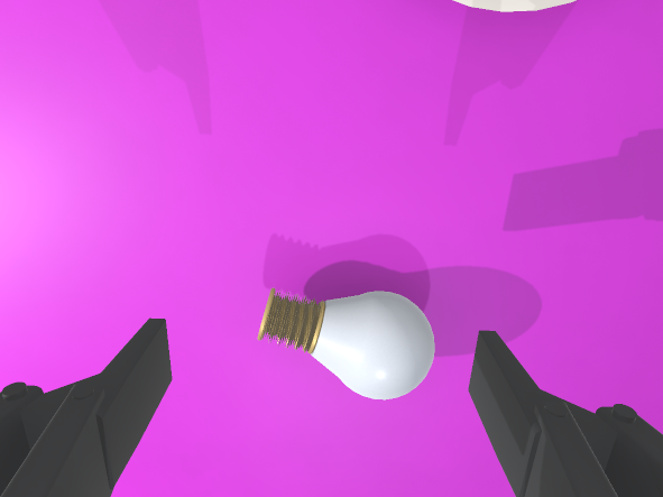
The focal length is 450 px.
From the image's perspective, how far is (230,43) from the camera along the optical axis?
0.628 feet

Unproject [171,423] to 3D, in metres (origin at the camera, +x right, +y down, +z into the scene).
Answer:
(-0.094, 0.103, 0.263)

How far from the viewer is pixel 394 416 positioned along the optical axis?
25.9cm

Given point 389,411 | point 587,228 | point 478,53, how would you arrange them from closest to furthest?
point 478,53
point 587,228
point 389,411

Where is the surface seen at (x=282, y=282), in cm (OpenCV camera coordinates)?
(-2.5, 1.7, 23.0)

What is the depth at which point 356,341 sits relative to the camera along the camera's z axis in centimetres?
19.3

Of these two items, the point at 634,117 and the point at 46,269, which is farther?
the point at 46,269

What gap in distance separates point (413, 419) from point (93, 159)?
0.217m

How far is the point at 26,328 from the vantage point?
241mm

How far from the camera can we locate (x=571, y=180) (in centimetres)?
21.1

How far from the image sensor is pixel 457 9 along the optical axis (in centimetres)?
18.6

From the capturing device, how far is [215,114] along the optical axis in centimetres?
20.2

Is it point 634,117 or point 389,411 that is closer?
point 634,117

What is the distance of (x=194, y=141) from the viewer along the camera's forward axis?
20.6 cm

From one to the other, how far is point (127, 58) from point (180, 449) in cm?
21.6

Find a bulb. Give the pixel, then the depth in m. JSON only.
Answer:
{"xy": [358, 339], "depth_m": 0.192}

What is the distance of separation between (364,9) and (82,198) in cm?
15.6

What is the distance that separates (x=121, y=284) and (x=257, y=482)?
14.9cm
